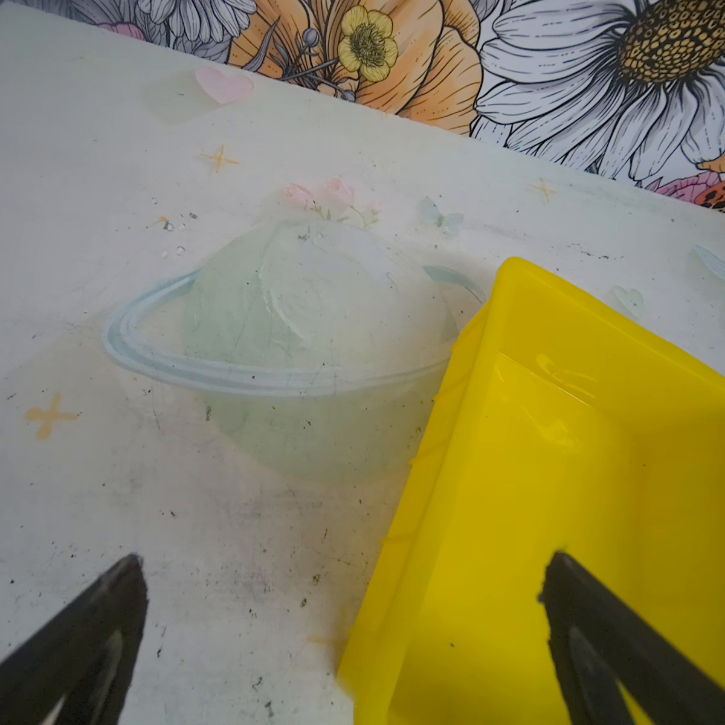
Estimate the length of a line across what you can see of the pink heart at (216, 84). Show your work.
True size ≈ 5.0 cm
Edges: (195, 79), (250, 94)
Size in pixels = √((250 - 195)² + (94 - 79)²) = 57 px
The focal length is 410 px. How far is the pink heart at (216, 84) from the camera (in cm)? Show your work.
Distance = focal length × true size / size in pixels = 410 × 5.0 / 57 = 36.0 cm
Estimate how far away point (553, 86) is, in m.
0.413
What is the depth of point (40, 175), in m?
0.290
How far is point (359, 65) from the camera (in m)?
0.406
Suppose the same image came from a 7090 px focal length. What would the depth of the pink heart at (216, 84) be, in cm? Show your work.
Distance = focal length × true size / size in pixels = 7090 × 5.0 / 57 = 621.9 cm
